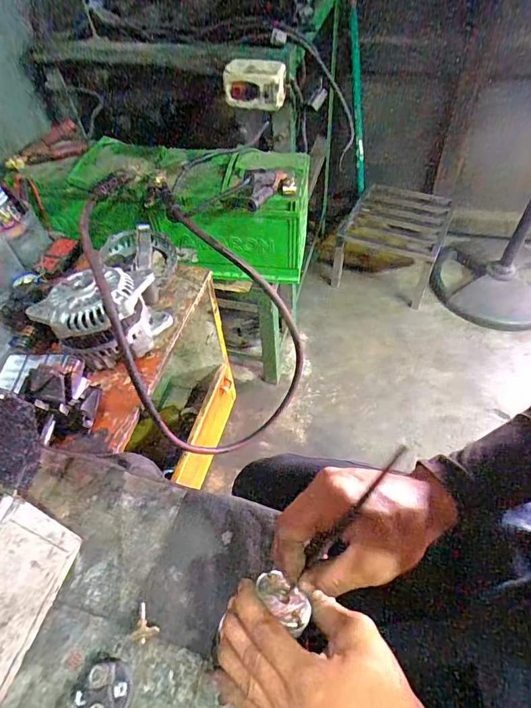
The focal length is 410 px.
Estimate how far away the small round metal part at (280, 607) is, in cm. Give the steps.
Endpoints: (259, 575), (308, 624)
Physical size ≈ 5.7 cm
Size in pixels = √((308 − 259)² + (624 − 575)²) = 69 px
Distance from the camera = focal length × physical size ÷ size in pixels = 410 × 5.7 ÷ 69 = 33.9 cm
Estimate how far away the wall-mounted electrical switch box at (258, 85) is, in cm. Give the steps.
Endpoints: (223, 85), (285, 85)
Physical size ≈ 10.6 cm
Size in pixels = 285 − 223 = 62 px
Distance from the camera = focal length × physical size ÷ size in pixels = 410 × 10.6 ÷ 62 = 70.1 cm
